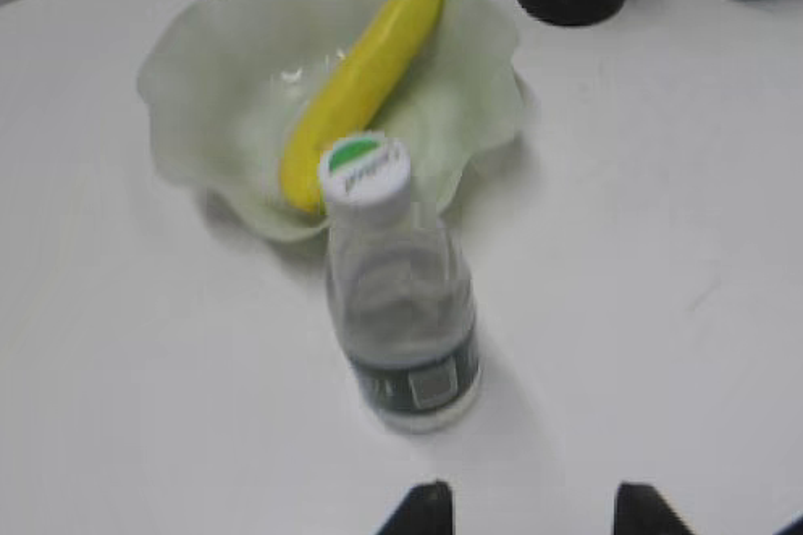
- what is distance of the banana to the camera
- Maybe 453 millimetres.
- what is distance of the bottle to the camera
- Maybe 289 millimetres.
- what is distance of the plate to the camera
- Maybe 449 millimetres.
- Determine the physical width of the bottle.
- About 54 millimetres.
